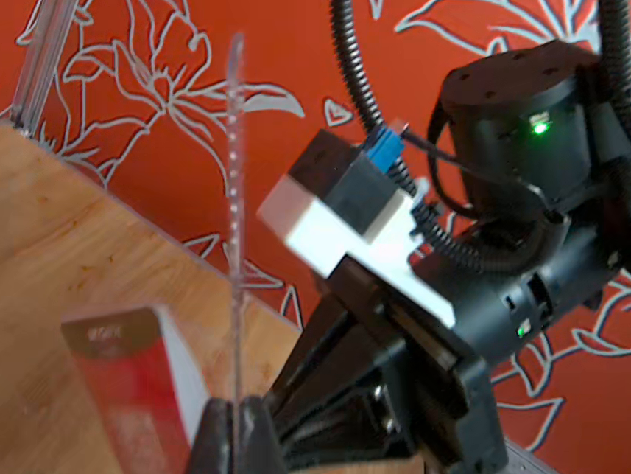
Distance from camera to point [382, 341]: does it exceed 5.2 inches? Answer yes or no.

yes

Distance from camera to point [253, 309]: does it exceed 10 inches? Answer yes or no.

yes

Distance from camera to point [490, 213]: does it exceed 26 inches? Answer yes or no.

no

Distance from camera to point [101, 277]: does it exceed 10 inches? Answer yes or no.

yes

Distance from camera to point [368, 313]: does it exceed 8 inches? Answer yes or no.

yes

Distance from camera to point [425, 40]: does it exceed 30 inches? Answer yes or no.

no

